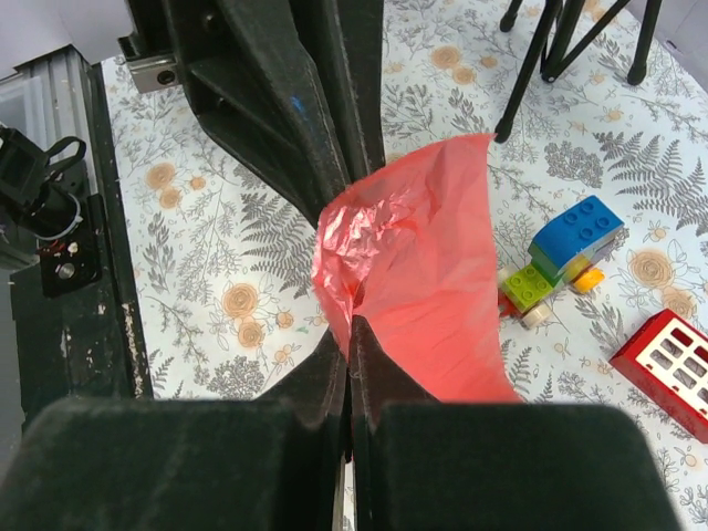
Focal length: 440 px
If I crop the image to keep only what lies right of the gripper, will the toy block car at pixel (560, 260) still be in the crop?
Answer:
yes
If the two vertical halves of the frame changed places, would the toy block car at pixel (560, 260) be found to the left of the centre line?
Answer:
yes
